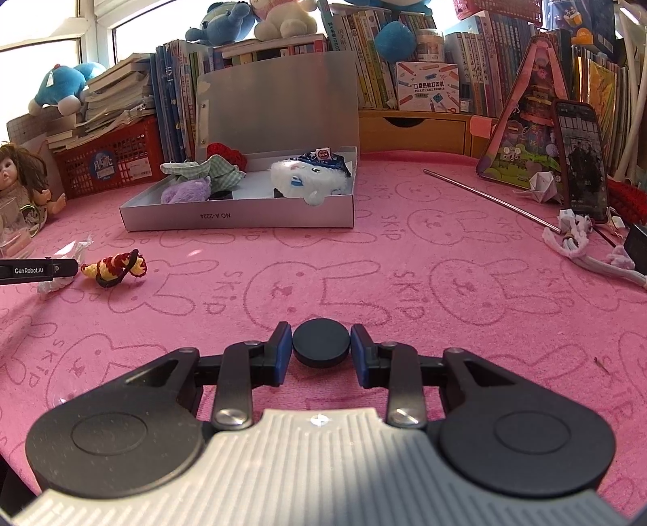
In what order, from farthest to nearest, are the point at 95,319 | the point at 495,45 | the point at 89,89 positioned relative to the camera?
the point at 89,89
the point at 495,45
the point at 95,319

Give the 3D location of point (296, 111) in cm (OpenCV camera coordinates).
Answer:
(-4.2, -26.1, 49.2)

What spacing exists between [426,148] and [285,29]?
36.1 centimetres

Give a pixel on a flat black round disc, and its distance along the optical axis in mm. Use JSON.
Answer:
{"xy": [320, 344], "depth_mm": 141}

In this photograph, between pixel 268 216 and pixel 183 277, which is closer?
pixel 183 277

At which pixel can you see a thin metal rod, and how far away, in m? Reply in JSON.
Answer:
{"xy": [497, 201], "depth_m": 0.335}

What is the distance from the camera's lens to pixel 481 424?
4.9cm

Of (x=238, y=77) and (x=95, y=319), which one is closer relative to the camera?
(x=95, y=319)

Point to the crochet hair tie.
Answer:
(113, 267)

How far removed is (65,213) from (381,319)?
0.700 m

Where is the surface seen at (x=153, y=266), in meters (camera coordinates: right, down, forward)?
(-0.164, 0.009, 0.266)

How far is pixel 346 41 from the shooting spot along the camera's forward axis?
0.484 meters

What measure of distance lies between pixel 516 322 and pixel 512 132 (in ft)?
1.106

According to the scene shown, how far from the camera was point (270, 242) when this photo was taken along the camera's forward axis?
0.289m

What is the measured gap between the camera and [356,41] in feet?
1.586

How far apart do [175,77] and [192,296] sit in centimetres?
50.8

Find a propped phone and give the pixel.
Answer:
[582, 162]

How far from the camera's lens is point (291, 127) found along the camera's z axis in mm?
501

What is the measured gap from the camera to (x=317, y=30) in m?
0.493

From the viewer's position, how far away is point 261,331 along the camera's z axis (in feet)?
0.621

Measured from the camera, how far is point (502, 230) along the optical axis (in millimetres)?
279
